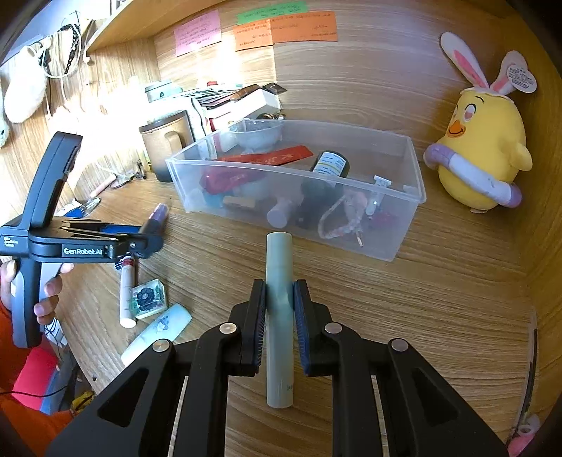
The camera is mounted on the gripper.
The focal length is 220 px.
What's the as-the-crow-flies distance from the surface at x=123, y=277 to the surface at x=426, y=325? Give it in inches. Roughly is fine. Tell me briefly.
It's about 11 in.
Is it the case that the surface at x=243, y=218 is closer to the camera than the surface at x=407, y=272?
No
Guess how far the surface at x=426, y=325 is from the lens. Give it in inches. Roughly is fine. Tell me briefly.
Around 5 in.
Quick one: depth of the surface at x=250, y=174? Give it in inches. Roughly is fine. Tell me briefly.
Estimated at 7 in.
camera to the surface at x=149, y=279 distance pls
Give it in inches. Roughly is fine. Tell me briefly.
8 in, roughly.
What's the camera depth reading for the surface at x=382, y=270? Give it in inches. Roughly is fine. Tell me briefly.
Estimated at 7 in.
